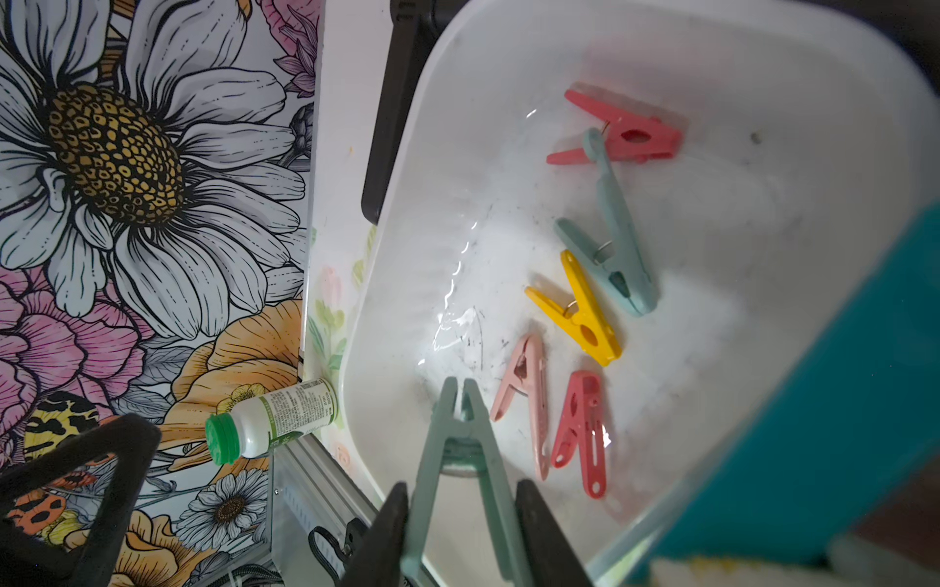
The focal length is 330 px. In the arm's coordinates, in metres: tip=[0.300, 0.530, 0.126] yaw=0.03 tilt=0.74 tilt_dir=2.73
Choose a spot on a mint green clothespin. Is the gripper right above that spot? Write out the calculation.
Mint green clothespin: at (460, 457)
Where the gripper would land: (586, 384)
Offset right in the image ≈ -0.006 m
Offset up in the image ≈ 0.006 m, ignoring height (the point only appears below the landing spot because of the viewpoint)
Image right, in the arm's axes = (cos(yaw), sin(yaw)) = (cos(0.03), sin(0.03)) = (1.000, 0.030)
Image up, in the arm's axes = (-sin(yaw), cos(yaw)) = (-0.030, 1.000)
Move = offset right * image right + offset up * image up = -0.006 * (1.000, 0.030) + 0.006 * (-0.030, 1.000) = (-0.006, 0.006) m
Goal = tip + move = (0.300, 0.530) + (-0.006, 0.006) = (0.294, 0.536) m
Distance to move = sqrt((-0.006)^2 + 0.006^2) = 0.008 m
Lined up (within 0.02 m)? 0.008 < 0.02, so yes
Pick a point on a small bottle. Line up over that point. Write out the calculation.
Small bottle: at (275, 417)
Where the gripper would land: (586, 384)
Offset right in the image ≈ -0.260 m
Offset up in the image ≈ -0.081 m
Image right, in the arm's axes = (cos(yaw), sin(yaw)) = (cos(0.03), sin(0.03)) = (1.000, 0.030)
Image up, in the arm's axes = (-sin(yaw), cos(yaw)) = (-0.030, 1.000)
Move = offset right * image right + offset up * image up = -0.260 * (1.000, 0.030) + (-0.081) * (-0.030, 1.000) = (-0.258, -0.089) m
Goal = tip + move = (0.300, 0.530) + (-0.258, -0.089) = (0.042, 0.441) m
Distance to move = sqrt((-0.258)^2 + (-0.089)^2) = 0.273 m
Lined up before the move (within 0.02 m)? 0.273 >= 0.02, so no
